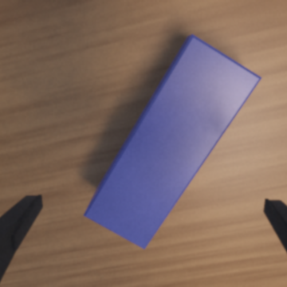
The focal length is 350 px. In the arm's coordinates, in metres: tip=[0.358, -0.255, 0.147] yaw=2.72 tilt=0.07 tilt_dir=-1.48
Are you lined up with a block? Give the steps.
Block: at (171, 140)
Going straight down, the gripper lands at: (156, 159)
Gap right in the image ~ 0.008 m
Gap up in the image ~ 0.011 m
Image right, in the arm's axes = (cos(yaw), sin(yaw)) = (cos(2.72), sin(2.72)) = (-0.912, 0.409)
Image up, in the arm's axes = (-sin(yaw), cos(yaw)) = (-0.409, -0.912)
Move = gap right * image right + gap up * image up = 0.008 * (-0.912, 0.409) + 0.011 * (-0.409, -0.912) = (-0.012, -0.007) m
Goal = tip + move = (0.358, -0.255) + (-0.012, -0.007) = (0.346, -0.262) m
Length of the move = sqrt((-0.012)**2 + (-0.007)**2) = 0.014 m
Lined up (within 0.02 m)? 0.014 < 0.02, so yes
